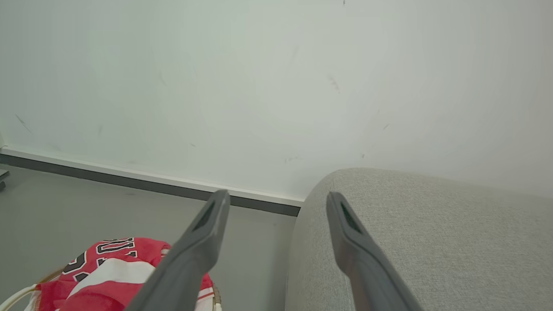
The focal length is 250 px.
(1) Is the point at (27,265) or is the point at (345,182) the farther one from the camera?
(A) the point at (27,265) (B) the point at (345,182)
Solution: (A)
(2) Depth estimate for the point at (540,160), please.
(A) 630 mm (B) 167 mm (C) 325 mm (D) 1223 mm
Solution: (A)
(3) depth of the point at (29,118)
(A) 744 mm (B) 440 mm
Solution: (A)
(4) the depth at the point at (133,272)?
(A) 925 mm (B) 368 mm (C) 583 mm
Solution: (B)
(5) Is distance camera to the point at (130,100) smaller than 400 mm?
(A) No (B) Yes
Solution: (A)
(6) From where this photo was taken, how far away is the point at (482,47)?
(A) 311 mm (B) 539 mm
Solution: (B)
(7) How far do you reckon the point at (27,265) is from the point at (482,47)?
(A) 1142 mm (B) 323 mm (C) 607 mm
Solution: (A)
